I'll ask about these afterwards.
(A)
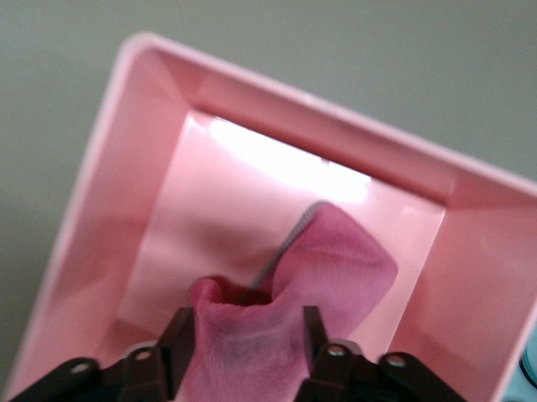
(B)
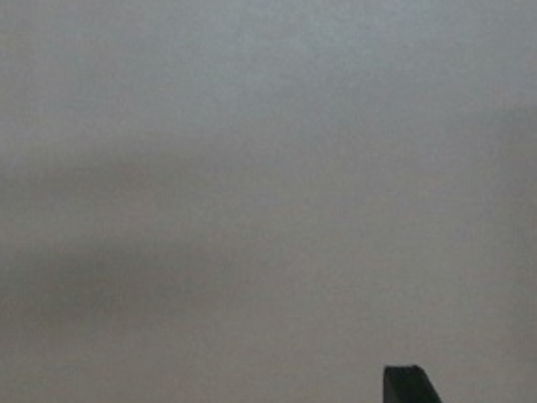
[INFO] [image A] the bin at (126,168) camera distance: 19 centimetres
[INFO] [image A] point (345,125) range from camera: 17 centimetres
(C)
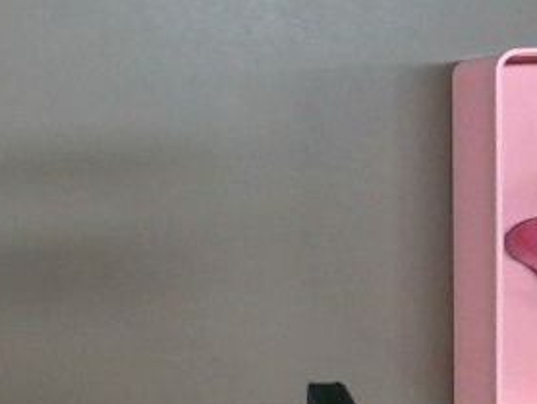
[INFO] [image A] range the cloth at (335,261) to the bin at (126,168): 14 centimetres
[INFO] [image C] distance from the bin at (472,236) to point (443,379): 14 centimetres
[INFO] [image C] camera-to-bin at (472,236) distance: 59 centimetres
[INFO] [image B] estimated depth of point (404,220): 61 centimetres
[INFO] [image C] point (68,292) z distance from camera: 61 centimetres
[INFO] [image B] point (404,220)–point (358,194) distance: 4 centimetres
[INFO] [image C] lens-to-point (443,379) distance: 66 centimetres
